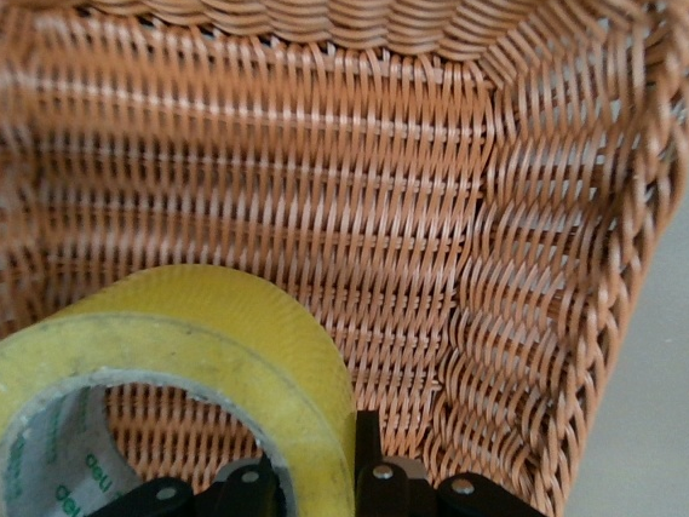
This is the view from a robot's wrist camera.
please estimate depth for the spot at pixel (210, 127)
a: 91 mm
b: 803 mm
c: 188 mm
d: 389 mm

c: 188 mm

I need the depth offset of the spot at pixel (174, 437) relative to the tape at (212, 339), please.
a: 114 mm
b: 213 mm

a: 114 mm

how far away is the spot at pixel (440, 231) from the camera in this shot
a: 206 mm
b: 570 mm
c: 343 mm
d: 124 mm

a: 206 mm

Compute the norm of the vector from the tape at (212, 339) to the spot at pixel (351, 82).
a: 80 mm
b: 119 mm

b: 119 mm

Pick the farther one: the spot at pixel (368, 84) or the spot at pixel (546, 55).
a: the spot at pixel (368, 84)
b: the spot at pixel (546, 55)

a: the spot at pixel (368, 84)

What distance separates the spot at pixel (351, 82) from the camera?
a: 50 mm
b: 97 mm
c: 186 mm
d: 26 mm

c: 186 mm

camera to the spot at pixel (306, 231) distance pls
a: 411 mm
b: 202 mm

b: 202 mm

